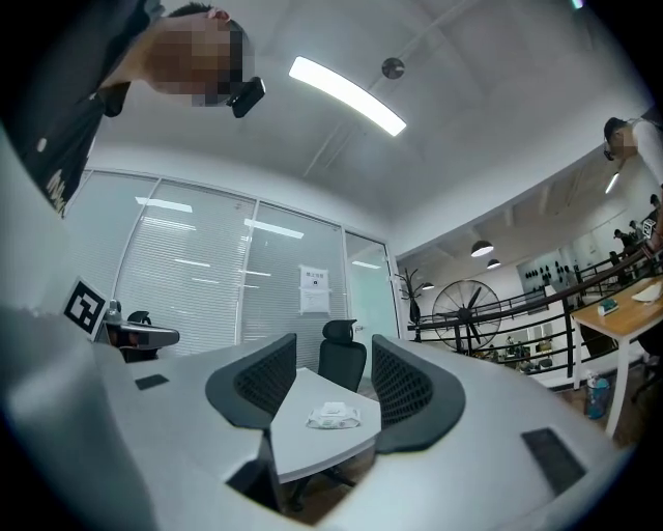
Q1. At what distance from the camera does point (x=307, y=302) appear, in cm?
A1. about 143.4 centimeters

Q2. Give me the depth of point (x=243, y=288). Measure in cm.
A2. about 117.9 centimeters

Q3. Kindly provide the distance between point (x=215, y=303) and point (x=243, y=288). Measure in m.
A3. about 0.249 meters

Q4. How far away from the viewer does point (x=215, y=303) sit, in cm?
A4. about 102.3 centimeters

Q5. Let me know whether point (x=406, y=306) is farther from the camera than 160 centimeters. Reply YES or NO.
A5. YES

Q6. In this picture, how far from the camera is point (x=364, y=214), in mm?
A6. about 2414 millimeters

